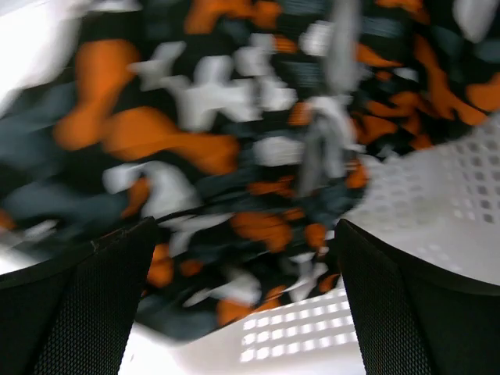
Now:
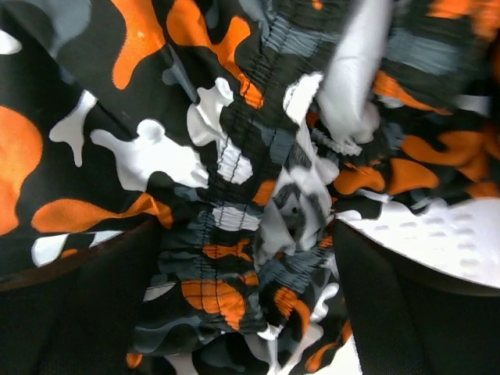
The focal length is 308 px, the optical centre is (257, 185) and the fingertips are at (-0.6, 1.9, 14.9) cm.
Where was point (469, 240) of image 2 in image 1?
[416, 184]
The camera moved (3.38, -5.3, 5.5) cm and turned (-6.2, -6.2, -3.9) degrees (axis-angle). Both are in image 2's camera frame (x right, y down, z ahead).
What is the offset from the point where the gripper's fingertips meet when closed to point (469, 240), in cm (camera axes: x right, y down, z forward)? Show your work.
In image 1: (416, 184)
Lens distortion: small
With the camera's turn undone = (416, 184) rotated by (6.2, 6.2, 3.9) degrees = (463, 162)
Disparity in y = 162 - 240 = -78 px
Pixels from centre = 162 - 185 = -23 px
Depth = (focal length × move down - pixels from centre × move ahead) / disparity = (308 × (-5.3) - (-23) × 5.5) / (-78) = (-1632.4 - (-126.5)) / (-78) = -1505.9 / (-78) = 19.3 cm
Right of the camera ≈ 13.5 cm
Down from the camera ≈ 3.5 cm
From the fingertips = (right, down, depth) - fingertips = (13.5, 3.5, 19.3) - (-0.6, 1.9, 14.9) = (14.1, 1.6, 4.4) cm
Between the fingers? no
